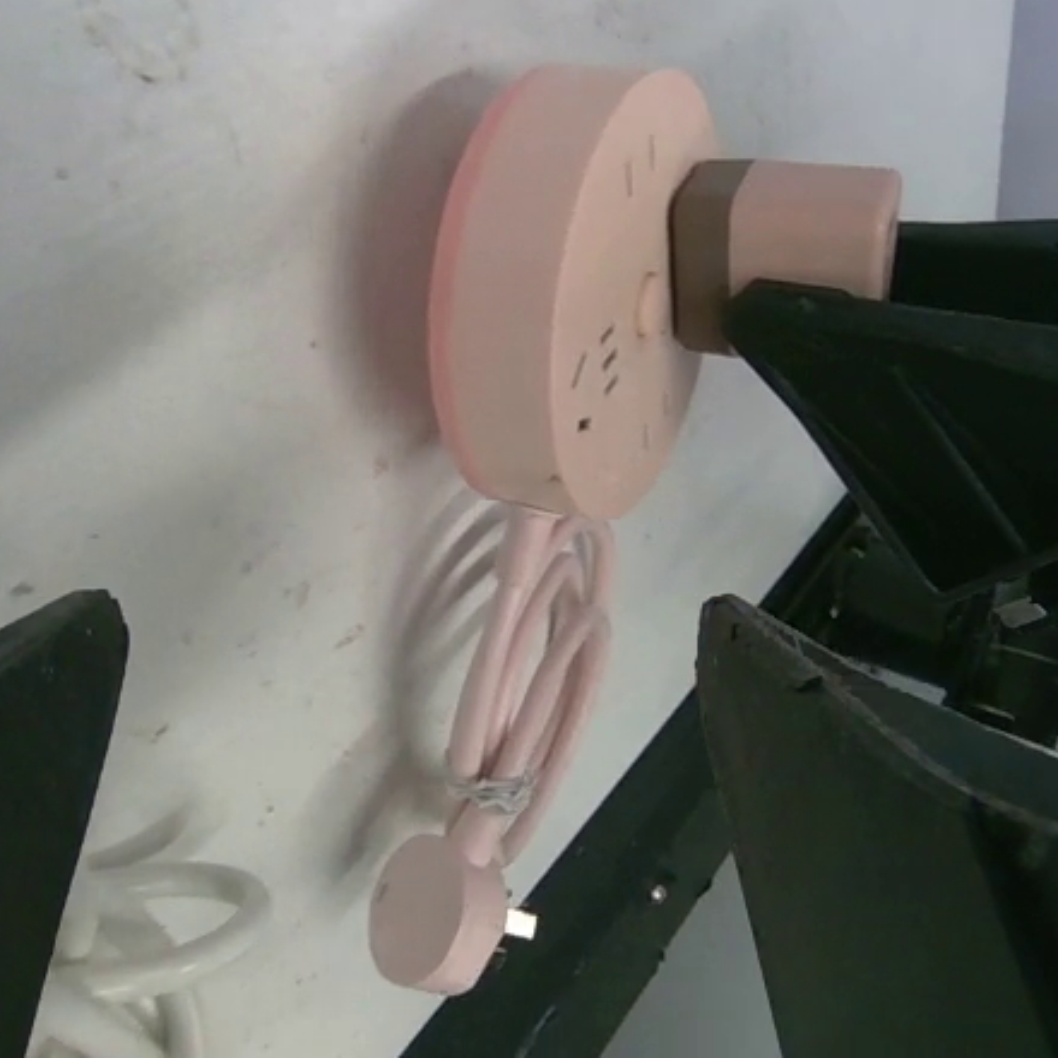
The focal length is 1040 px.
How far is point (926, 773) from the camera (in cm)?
8.2
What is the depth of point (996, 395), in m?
0.209
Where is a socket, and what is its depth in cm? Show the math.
Pixel: (580, 301)
Endpoints: (548, 511), (586, 68)
Apparent span = sqrt((586 - 548)**2 + (511 - 68)**2) = 445 px
Actual span ~ 9.0 cm
Depth = focal length * actual span / apparent span = 1040 * 9.0 / 445 = 21.0 cm
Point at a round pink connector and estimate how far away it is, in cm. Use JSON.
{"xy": [448, 926], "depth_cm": 25.1}
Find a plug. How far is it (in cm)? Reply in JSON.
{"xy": [792, 229], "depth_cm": 22.1}
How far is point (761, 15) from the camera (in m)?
0.343
